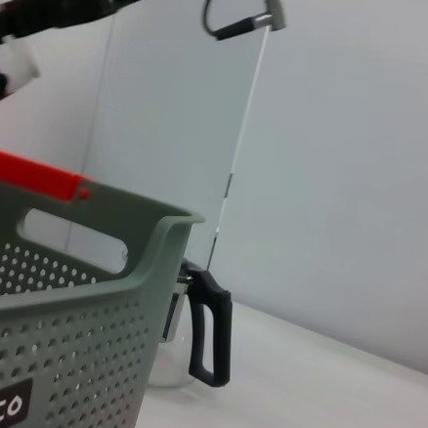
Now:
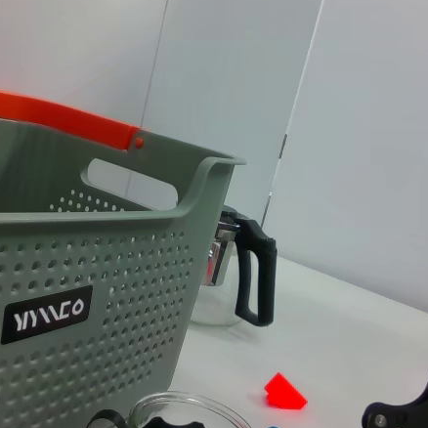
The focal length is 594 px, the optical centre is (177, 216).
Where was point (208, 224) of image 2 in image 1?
[165, 289]
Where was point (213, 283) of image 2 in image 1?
[164, 339]
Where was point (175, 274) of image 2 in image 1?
[128, 348]
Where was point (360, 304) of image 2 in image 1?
[311, 350]
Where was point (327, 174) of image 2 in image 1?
[274, 214]
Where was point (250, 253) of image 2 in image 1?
[204, 307]
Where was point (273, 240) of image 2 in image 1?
[228, 293]
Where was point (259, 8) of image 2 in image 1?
[203, 46]
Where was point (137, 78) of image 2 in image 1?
[78, 119]
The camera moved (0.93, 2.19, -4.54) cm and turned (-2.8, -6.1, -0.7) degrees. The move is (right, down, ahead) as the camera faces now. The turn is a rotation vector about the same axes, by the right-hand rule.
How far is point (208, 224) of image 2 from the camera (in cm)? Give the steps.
In image 1: (165, 289)
Lens distortion: small
With the camera's turn undone = (165, 289) rotated by (2.8, 6.1, 0.7) degrees = (228, 260)
Shift in y = 260 − 224 = 36 px
Pixels from centre = 260 − 216 = 44 px
Depth = (focal length × move down − pixels from centre × move ahead) ÷ shift = (594 × 2.19 − 44 × (-4.54)) ÷ 36 = (1300.86 − (-199.76)) ÷ 36 = 1500.62 ÷ 36 = 41.7 cm
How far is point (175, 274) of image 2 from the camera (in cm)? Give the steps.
In image 1: (128, 348)
Lens distortion: small
With the camera's turn undone = (128, 348) rotated by (2.8, 6.1, 0.7) degrees = (190, 317)
Shift in y = 317 − 274 = 43 px
Pixels from centre = 317 − 216 = 101 px
Depth = (focal length × move down − pixels from centre × move ahead) ÷ shift = (594 × 2.19 − 101 × (-4.54)) ÷ 43 = (1300.86 − (-458.54)) ÷ 43 = 1759.4 ÷ 43 = 40.9 cm
